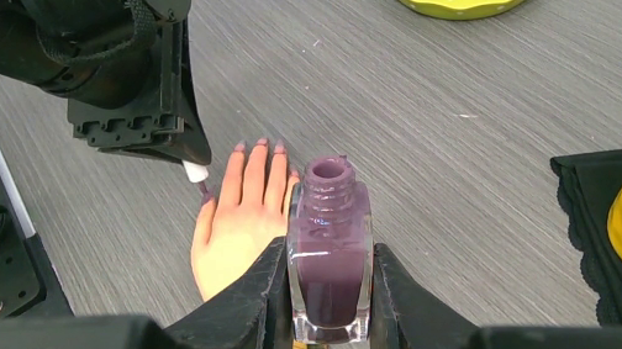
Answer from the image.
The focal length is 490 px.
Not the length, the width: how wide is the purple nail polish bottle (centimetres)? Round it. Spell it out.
Two centimetres.

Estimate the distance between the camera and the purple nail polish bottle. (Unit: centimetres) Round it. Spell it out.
Eleven centimetres.

